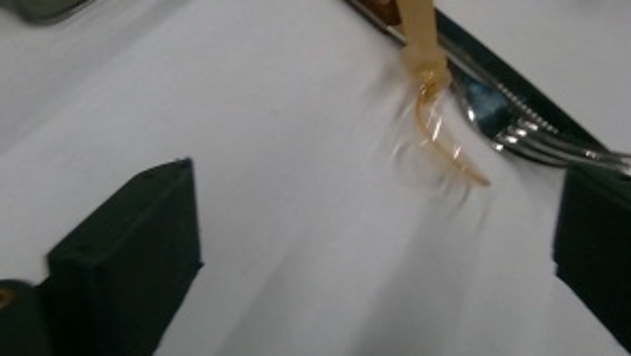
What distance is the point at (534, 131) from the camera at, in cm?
Looks like 16.5 cm.
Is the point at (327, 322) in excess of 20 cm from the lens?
no
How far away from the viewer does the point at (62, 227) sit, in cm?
The point at (62, 227) sits about 13.4 cm away.
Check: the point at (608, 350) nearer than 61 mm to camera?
no
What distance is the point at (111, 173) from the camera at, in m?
The point at (111, 173) sits about 0.145 m away.
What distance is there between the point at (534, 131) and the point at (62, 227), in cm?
Around 15.8 cm.
